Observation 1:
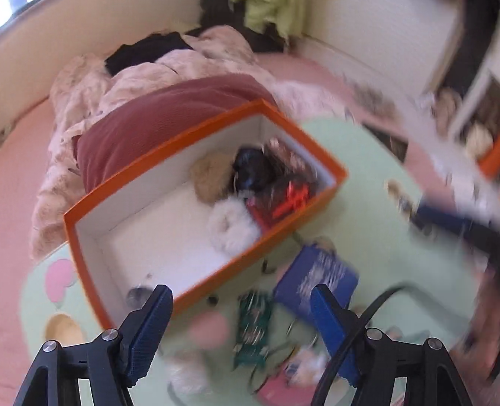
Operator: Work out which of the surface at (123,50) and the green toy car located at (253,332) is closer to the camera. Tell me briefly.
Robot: The green toy car located at (253,332).
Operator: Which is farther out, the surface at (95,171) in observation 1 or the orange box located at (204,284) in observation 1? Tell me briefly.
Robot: The surface at (95,171) in observation 1 is the farther one.
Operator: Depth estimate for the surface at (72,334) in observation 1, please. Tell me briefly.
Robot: Depth: 16.6 centimetres.
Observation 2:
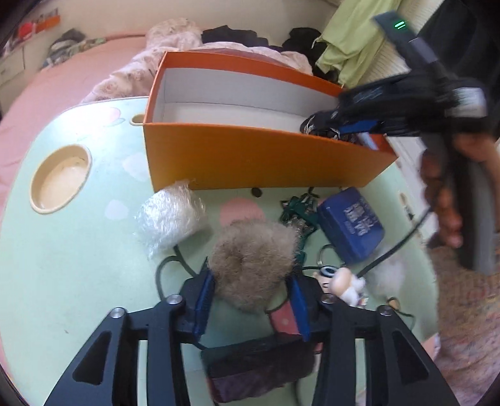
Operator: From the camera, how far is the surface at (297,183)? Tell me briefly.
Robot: It's about 19.5 centimetres away.
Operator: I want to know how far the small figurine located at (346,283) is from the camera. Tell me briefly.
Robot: About 12.1 centimetres.
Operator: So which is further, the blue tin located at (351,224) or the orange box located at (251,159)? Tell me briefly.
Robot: It would be the blue tin.
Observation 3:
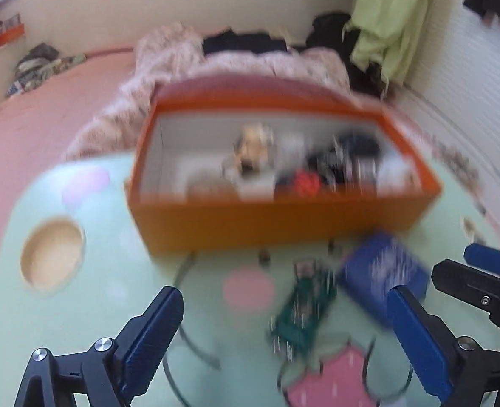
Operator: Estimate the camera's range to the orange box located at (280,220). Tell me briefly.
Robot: I'd say 16.7 centimetres.
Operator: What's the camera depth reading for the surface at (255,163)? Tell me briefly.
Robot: Somewhere near 23.9 centimetres.
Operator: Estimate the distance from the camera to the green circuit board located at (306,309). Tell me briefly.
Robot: Maybe 15.3 centimetres.
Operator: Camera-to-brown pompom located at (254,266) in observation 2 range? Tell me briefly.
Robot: Roughly 10.6 centimetres.
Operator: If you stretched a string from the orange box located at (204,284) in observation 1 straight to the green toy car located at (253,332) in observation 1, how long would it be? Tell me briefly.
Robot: ~6.8 centimetres
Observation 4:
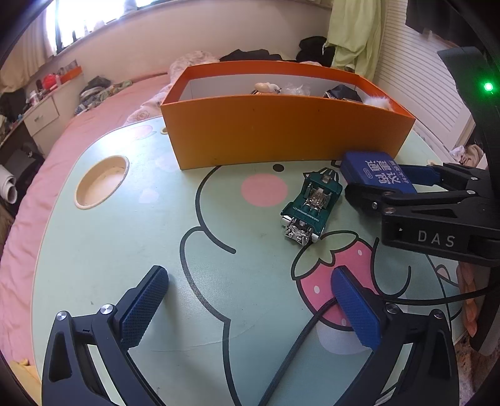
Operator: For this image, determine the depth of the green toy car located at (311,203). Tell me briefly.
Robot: Depth: 12.1 centimetres.
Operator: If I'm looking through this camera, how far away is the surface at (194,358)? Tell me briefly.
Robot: Roughly 8.2 centimetres.
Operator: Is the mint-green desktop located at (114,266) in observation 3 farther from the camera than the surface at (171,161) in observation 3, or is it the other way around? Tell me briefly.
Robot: The surface at (171,161) in observation 3, by depth.
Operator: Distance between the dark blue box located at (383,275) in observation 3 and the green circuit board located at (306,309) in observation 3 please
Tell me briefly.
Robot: ~6.5 centimetres
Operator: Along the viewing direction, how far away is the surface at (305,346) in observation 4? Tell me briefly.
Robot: Maybe 8.6 centimetres.
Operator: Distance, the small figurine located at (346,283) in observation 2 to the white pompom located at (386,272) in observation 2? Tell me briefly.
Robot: Close to 11.8 centimetres.
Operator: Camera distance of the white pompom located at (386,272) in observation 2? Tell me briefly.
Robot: Estimated at 18.7 centimetres.
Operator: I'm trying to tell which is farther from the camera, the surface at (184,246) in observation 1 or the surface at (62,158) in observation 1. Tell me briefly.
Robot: Looks like the surface at (62,158) in observation 1.
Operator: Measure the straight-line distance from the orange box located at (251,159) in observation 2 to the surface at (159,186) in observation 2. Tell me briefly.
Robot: 7.6 centimetres
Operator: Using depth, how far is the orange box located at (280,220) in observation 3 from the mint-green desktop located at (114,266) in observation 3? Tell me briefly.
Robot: Around 13.1 centimetres.
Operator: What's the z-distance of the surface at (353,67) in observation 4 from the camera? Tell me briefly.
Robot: Maybe 67.1 centimetres.
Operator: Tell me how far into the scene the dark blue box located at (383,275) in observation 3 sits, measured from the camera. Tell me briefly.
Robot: I'd estimate 16.8 centimetres.
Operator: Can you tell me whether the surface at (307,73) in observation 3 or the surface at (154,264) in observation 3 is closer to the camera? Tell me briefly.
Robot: The surface at (154,264) in observation 3 is nearer the lens.
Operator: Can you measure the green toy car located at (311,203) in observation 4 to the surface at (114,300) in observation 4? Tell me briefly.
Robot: 15.0 centimetres or so.
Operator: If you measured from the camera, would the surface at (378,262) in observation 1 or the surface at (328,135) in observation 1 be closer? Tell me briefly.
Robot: the surface at (378,262) in observation 1
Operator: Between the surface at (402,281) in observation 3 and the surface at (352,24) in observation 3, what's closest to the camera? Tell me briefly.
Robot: That would be the surface at (402,281) in observation 3.
